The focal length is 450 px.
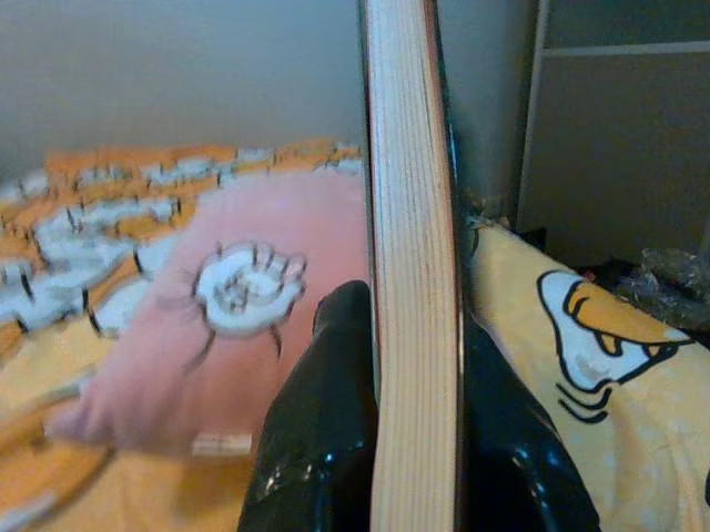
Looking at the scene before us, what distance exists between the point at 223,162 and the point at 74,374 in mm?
810

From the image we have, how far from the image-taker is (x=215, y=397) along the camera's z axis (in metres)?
0.237

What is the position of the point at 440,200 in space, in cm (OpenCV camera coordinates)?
(1.2, -1.0, 6.6)

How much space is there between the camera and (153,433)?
23.4 cm

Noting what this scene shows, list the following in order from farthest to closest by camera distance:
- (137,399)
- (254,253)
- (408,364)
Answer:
(254,253), (137,399), (408,364)

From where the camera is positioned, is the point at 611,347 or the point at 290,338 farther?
the point at 611,347

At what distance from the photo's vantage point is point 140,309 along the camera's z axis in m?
0.273

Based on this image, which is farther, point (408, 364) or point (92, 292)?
point (92, 292)

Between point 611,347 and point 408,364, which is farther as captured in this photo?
point 611,347

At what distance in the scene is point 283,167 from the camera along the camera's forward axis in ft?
3.372

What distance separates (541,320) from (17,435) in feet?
1.409

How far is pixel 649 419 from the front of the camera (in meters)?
0.323

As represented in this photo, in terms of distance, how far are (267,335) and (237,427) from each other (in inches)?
1.97

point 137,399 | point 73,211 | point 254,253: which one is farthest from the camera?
point 73,211

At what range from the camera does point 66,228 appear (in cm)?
75.2

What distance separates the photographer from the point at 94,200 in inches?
34.70

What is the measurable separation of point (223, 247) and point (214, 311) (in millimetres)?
61

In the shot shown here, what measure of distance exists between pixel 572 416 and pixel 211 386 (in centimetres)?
24.9

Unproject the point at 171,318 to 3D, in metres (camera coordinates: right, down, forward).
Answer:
(-0.108, 0.027, 0.259)

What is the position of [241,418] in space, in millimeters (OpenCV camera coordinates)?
(-63, 77, 239)

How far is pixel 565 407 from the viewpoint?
1.089 feet

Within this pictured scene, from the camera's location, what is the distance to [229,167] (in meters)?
1.048

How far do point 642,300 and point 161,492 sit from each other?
1049 mm
